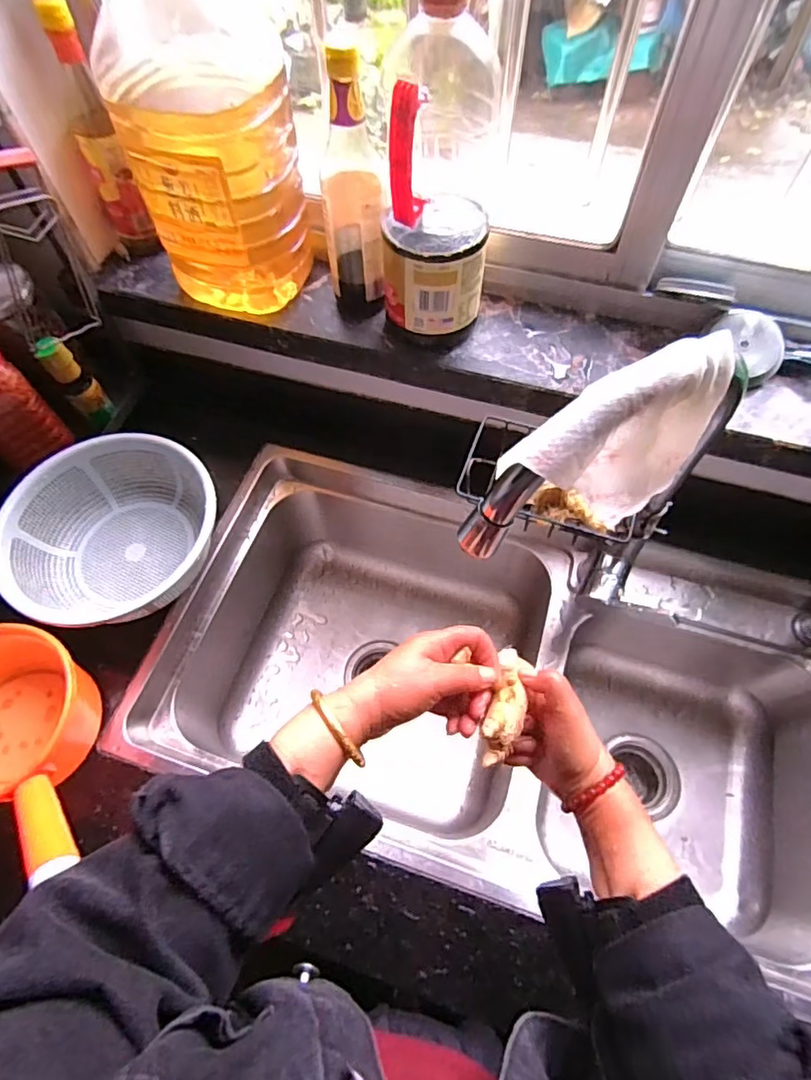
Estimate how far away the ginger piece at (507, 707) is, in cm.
41.0
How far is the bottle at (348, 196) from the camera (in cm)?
55.9
